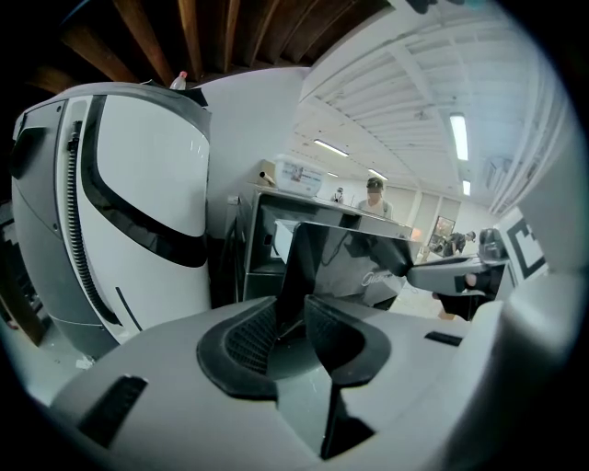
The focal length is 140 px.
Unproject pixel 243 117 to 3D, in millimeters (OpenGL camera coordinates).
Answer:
(-508, 1174, -1137)

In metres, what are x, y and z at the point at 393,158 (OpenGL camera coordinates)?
(2.782, 2.029, -3.092)

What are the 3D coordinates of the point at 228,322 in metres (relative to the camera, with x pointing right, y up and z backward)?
(-0.037, -0.053, -0.068)

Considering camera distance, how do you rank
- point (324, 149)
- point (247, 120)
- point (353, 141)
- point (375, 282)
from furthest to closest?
point (324, 149) → point (353, 141) → point (247, 120) → point (375, 282)

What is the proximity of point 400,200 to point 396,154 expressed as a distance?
268.4cm

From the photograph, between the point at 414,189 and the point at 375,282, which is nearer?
the point at 375,282

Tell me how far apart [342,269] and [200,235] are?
412 mm

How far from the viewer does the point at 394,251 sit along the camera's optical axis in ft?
0.458

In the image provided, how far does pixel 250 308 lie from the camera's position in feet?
0.293

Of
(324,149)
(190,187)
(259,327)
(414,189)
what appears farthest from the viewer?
(414,189)

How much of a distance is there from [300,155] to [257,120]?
3.909m

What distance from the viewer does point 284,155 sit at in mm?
347

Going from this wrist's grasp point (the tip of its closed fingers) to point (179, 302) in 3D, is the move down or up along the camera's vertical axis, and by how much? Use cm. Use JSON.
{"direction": "down", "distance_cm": 14.1}

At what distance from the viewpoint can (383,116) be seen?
5.622 ft

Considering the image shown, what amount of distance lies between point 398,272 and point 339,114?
121.00 inches

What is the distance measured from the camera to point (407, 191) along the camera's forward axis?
4.551m

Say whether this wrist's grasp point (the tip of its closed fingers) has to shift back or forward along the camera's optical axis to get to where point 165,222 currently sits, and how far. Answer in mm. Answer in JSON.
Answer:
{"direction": "forward", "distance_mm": 140}

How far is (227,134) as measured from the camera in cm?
114.5

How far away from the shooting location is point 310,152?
433.3 centimetres

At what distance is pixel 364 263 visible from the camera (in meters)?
0.128

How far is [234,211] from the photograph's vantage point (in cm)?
108.2

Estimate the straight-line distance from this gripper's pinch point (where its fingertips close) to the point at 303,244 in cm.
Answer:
4.4

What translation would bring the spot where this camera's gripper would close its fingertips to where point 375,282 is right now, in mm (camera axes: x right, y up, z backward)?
(88, -6, -31)

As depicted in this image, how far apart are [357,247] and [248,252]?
166mm

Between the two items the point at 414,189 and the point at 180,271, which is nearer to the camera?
the point at 180,271

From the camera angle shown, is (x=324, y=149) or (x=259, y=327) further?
(x=324, y=149)

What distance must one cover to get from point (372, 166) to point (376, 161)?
590 millimetres
